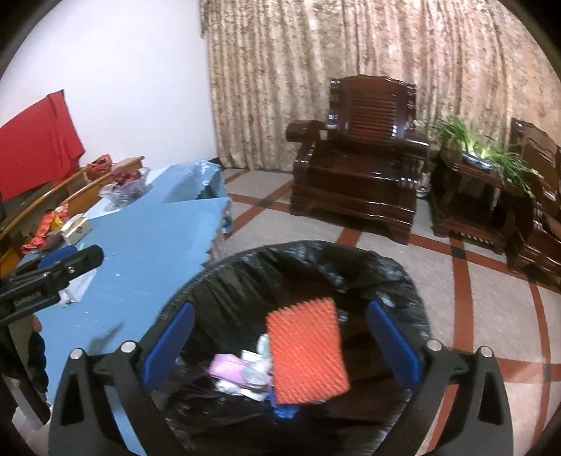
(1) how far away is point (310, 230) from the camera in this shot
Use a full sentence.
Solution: In camera coordinates, point (310, 230) has a depth of 1318 mm.
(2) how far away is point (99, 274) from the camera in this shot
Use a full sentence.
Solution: In camera coordinates, point (99, 274) has a depth of 370 mm.
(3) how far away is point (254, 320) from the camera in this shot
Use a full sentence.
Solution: In camera coordinates, point (254, 320) has a depth of 338 mm.
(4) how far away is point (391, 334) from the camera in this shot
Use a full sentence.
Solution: In camera coordinates, point (391, 334) has a depth of 79 mm.
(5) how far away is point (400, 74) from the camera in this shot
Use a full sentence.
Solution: In camera coordinates, point (400, 74) has a depth of 1145 mm.
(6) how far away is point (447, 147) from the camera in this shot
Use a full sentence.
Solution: In camera coordinates, point (447, 147) has a depth of 1137 mm.
